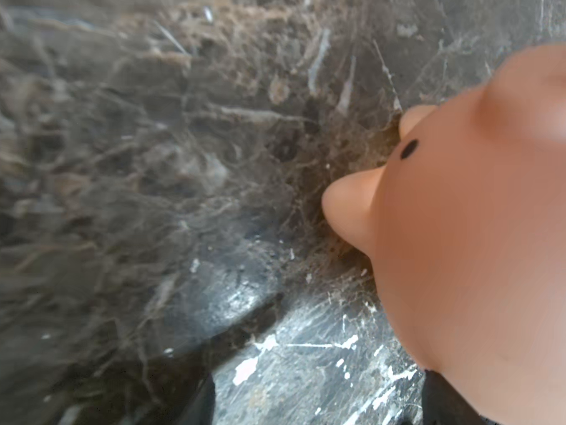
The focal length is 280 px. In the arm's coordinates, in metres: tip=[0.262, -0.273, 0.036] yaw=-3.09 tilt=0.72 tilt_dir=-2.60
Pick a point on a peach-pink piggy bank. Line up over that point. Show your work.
Peach-pink piggy bank: at (534, 223)
Where the gripper would land: (279, 353)
Error right in the image ≈ 0.029 m
Error up in the image ≈ 0.056 m
Image right, in the arm's axes = (cos(yaw), sin(yaw)) = (cos(-3.09), sin(-3.09)) = (-0.999, -0.052)
Image up, in the arm's axes = (-sin(yaw), cos(yaw)) = (0.052, -0.999)
Move = error right × image right + error up × image up = 0.029 × (-0.999, -0.052) + 0.056 × (0.052, -0.999) = (-0.026, -0.057) m
Target = tip + move = (0.262, -0.273) + (-0.026, -0.057) = (0.236, -0.330) m
Distance to move = √((-0.026)² + (-0.057)²) = 0.063 m
Lined up before moving (within 0.02 m)? 0.063 ≥ 0.02, so no
